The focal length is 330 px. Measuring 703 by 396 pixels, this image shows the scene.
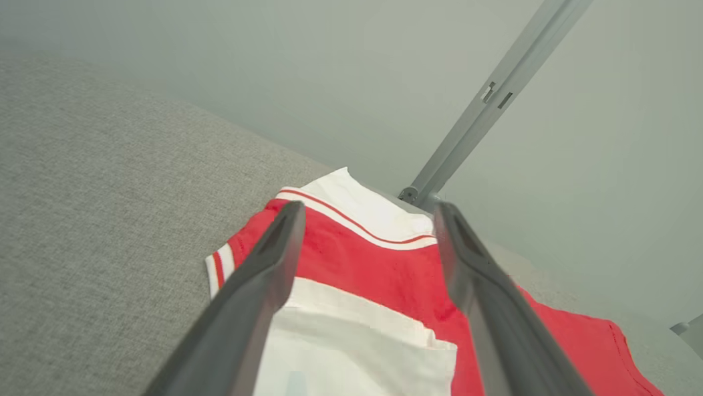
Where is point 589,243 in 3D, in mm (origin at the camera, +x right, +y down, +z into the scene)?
(604, 117, 801)

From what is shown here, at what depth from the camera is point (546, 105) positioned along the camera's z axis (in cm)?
61.2

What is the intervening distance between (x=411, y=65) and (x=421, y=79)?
0.032m

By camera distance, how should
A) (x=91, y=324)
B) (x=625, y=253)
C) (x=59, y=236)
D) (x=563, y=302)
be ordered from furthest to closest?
1. (x=625, y=253)
2. (x=563, y=302)
3. (x=59, y=236)
4. (x=91, y=324)

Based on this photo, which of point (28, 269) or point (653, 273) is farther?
point (653, 273)

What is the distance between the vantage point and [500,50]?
0.556 metres

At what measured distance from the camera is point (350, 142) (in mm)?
664

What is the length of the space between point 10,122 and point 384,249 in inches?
10.80

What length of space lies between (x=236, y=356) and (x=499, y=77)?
64.9 centimetres

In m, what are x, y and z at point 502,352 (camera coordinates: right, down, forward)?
(0.029, 0.030, 0.062)

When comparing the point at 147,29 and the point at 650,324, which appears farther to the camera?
the point at 147,29

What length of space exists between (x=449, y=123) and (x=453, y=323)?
0.477 meters

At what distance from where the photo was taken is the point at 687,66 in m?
0.555

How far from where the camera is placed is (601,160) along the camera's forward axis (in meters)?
0.671

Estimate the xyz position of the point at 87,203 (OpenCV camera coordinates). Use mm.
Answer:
(-153, 3, 188)

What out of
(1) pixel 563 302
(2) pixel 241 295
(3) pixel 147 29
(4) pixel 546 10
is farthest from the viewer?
(3) pixel 147 29

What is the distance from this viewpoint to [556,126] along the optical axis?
63.4 cm

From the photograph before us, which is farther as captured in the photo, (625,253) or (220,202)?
(625,253)

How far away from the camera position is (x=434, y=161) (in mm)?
686

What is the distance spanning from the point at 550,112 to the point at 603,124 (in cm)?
11.9

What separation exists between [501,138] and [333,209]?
0.521 meters

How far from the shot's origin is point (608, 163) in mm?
673

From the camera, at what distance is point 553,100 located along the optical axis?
0.607 meters
